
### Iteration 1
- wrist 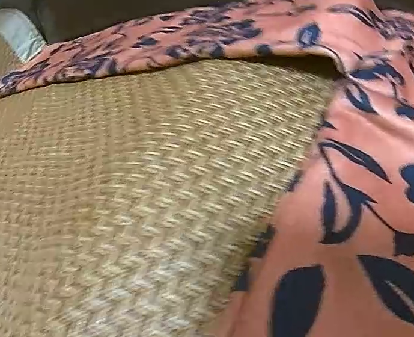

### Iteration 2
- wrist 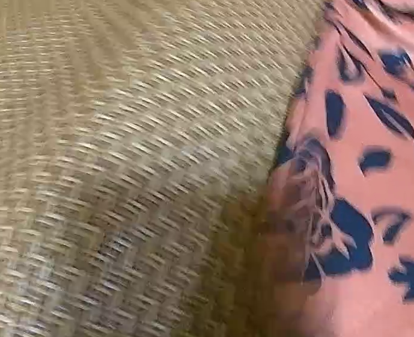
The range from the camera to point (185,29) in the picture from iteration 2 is 20.6cm.
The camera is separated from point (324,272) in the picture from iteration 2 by 12.9cm.
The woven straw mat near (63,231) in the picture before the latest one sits 17.1cm from the camera.
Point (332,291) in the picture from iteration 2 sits 12.4cm from the camera.
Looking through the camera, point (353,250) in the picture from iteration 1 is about 11.9cm away.
